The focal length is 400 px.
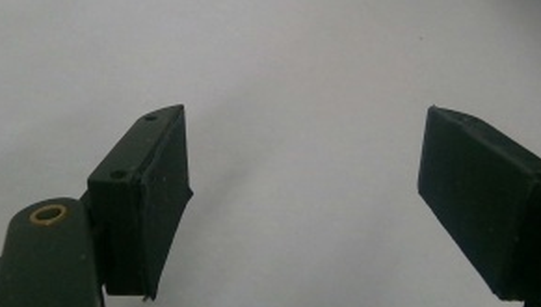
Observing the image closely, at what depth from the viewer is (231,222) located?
153 millimetres

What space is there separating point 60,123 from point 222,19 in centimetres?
8.6

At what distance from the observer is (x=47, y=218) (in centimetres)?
7.3

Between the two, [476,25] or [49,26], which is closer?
[49,26]

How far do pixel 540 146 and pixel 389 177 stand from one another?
0.384 feet

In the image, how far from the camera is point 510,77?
10.01 inches

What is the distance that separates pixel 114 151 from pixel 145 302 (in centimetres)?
7.1

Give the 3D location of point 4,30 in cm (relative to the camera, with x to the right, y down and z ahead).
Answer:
(-10.1, -4.6, 14.8)

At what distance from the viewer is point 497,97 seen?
24.1 cm

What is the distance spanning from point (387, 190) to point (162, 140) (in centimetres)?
12.5

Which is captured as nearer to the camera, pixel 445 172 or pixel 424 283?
pixel 445 172

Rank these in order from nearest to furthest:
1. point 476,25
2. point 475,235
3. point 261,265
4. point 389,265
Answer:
point 475,235 < point 261,265 < point 389,265 < point 476,25

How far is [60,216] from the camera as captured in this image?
0.231ft

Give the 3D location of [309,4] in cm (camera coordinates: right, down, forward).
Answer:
(2.1, -8.0, 21.3)

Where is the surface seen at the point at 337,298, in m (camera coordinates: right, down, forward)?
(0.025, 0.055, 0.157)

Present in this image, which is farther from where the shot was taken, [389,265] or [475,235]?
[389,265]

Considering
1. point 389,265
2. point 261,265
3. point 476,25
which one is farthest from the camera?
point 476,25

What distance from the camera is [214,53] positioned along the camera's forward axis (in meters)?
0.178

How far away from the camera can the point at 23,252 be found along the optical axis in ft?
0.203

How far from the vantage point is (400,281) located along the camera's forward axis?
0.170 metres

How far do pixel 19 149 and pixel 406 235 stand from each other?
0.510 feet

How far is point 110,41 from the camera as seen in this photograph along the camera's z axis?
0.530 ft

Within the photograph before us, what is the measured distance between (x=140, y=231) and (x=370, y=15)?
0.647 feet
